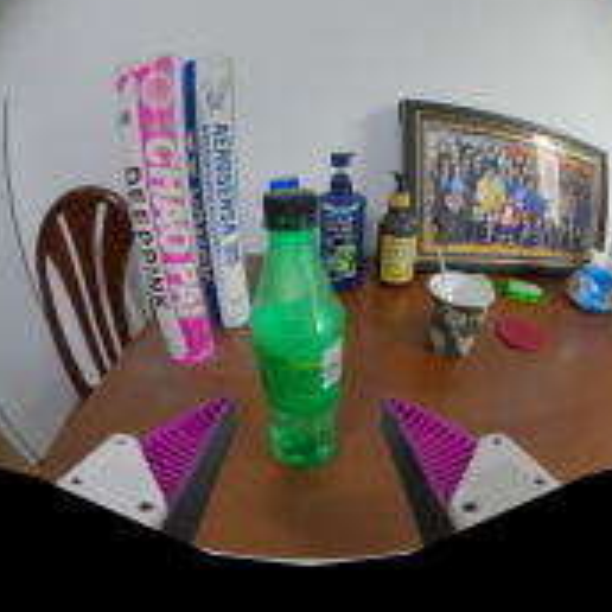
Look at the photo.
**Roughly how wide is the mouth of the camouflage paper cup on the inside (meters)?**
0.08

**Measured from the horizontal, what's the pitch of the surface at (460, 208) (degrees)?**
79

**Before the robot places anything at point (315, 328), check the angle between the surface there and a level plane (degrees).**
64

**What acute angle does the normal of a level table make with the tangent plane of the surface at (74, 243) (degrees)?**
11

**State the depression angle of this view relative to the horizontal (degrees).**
32

